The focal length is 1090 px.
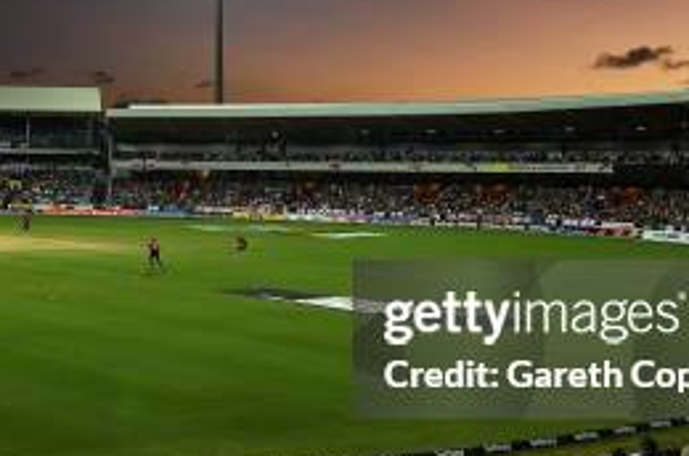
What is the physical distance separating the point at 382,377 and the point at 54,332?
989cm

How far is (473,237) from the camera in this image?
239 feet

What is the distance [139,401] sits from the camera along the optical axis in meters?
22.4

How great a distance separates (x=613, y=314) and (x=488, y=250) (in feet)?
118

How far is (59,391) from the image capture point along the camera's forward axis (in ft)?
75.3

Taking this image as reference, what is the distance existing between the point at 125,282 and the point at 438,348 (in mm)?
17162

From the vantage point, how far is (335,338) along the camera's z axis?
30519 mm

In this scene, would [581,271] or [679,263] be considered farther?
[679,263]

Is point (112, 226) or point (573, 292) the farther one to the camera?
point (112, 226)

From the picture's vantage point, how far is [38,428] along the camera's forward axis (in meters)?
20.1

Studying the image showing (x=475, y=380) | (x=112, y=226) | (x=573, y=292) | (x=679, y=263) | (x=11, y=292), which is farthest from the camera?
(x=112, y=226)

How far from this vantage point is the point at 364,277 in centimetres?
4447

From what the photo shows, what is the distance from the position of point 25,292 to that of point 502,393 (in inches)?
763

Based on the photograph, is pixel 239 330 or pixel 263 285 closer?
pixel 239 330

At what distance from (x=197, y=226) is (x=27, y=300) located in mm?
43105

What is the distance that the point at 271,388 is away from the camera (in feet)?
79.3

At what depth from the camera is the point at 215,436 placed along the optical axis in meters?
20.2

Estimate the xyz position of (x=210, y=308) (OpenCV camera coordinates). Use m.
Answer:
(-4.32, 2.60, 35.00)

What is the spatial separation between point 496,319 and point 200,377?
22.0 feet

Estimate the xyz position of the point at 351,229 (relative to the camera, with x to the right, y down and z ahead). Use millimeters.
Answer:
(366, 71, 78272)

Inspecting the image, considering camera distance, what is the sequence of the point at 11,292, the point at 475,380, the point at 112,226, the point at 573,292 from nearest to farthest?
1. the point at 475,380
2. the point at 573,292
3. the point at 11,292
4. the point at 112,226

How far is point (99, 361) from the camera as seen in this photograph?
2609 cm

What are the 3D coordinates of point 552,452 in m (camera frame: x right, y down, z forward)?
(3.71, 4.04, 20.76)
